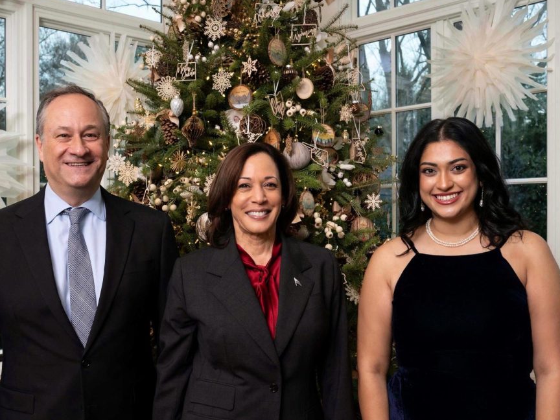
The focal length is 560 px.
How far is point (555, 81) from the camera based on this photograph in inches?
107

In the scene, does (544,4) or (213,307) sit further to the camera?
(544,4)

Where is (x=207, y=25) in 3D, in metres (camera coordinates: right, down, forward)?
(-0.35, -0.87, 2.66)

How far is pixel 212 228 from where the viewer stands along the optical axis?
178 centimetres

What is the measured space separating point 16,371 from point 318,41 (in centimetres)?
200

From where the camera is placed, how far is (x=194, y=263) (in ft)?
5.49

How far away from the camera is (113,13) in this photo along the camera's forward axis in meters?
3.30

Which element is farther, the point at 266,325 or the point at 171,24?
the point at 171,24

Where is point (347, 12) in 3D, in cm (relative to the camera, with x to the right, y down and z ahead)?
(42, -125, 360)

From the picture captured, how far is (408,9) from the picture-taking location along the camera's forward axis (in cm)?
330

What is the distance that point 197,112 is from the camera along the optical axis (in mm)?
2600

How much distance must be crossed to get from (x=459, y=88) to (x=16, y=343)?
2.33 m

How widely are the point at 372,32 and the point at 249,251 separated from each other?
7.30 feet

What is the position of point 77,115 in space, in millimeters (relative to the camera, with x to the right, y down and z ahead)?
(-577, -268, 1583)

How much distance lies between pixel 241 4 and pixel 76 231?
1.58m

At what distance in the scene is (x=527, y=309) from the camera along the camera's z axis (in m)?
1.56

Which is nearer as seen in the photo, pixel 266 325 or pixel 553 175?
pixel 266 325

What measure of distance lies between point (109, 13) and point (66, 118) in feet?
6.47

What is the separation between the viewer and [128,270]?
5.34 feet

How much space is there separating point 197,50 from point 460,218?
5.30ft

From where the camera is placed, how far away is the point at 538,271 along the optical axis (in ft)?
5.15
